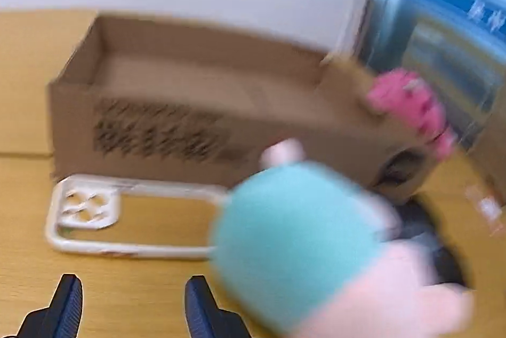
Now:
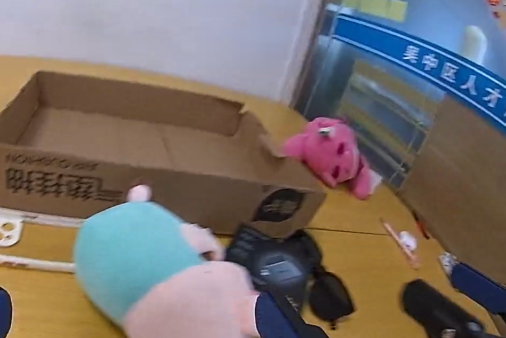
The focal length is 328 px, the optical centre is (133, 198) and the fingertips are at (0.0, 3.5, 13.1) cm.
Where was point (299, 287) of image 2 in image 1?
[446, 264]
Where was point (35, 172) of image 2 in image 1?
[138, 125]
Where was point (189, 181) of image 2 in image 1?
[312, 137]
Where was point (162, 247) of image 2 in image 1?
[344, 226]
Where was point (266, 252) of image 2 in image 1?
[406, 223]
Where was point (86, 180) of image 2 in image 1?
[206, 135]
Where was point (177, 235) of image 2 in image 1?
[352, 209]
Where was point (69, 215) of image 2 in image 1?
[179, 181]
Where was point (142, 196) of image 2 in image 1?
[290, 156]
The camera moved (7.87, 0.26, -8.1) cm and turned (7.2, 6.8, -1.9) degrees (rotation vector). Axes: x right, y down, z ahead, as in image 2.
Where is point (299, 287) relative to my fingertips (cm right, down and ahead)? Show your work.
In image 1: (446, 264)
Lens distortion: too large to triangulate
Depth ≈ 29.4 cm
Right of the camera ≈ 16.9 cm
Down from the camera ≈ 9.0 cm
Offset = (right, down, depth) - fingertips = (16.9, 9.0, 29.4) - (0.0, 3.5, 13.1) = (16.9, 5.5, 16.3) cm
Between the fingers? no
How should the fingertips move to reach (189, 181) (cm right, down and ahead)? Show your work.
In image 1: (312, 137)
Lens distortion: too large to triangulate
Depth ≈ 35.4 cm
Right of the camera = (x - centre x) × depth / focal length = (189 - 133) × 35.4 / 328 = 6.0 cm
Down from the camera = (y - centre y) × depth / focal length = (181 - 198) × 35.4 / 328 = -1.8 cm
Offset = (right, down, depth) - fingertips = (6.0, -1.8, 35.4) - (0.0, 3.5, 13.1) = (6.0, -5.3, 22.3) cm
Between the fingers? no
